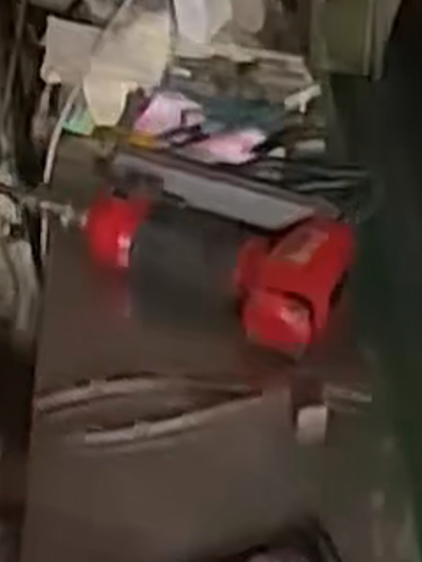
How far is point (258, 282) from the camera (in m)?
0.869
